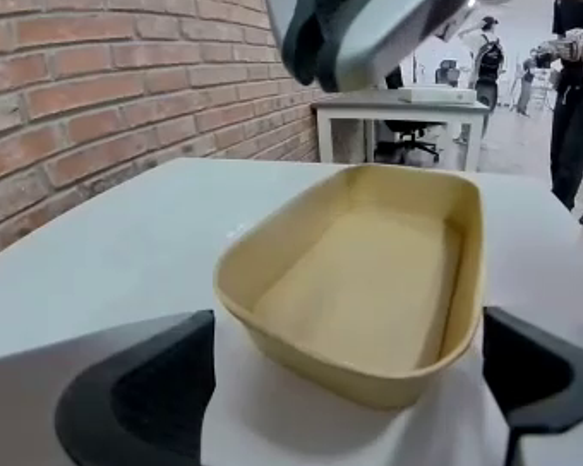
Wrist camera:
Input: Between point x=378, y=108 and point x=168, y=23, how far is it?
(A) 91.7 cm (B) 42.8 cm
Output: A
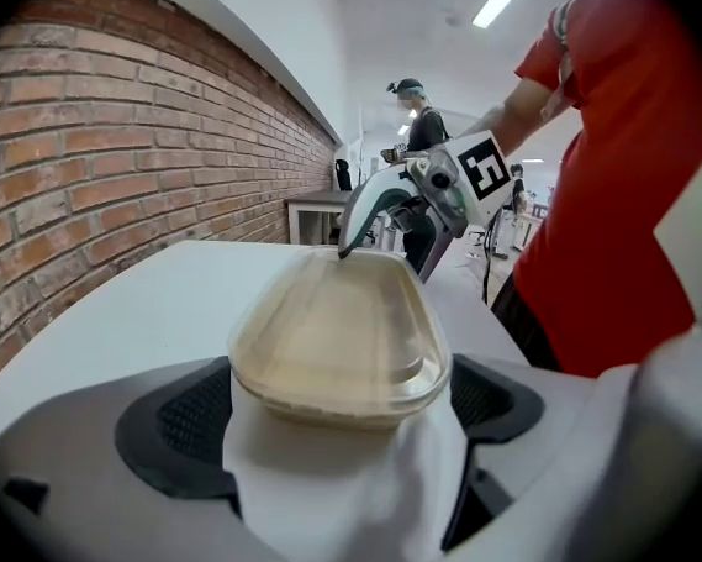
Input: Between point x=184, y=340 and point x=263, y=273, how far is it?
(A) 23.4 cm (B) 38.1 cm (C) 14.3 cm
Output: C
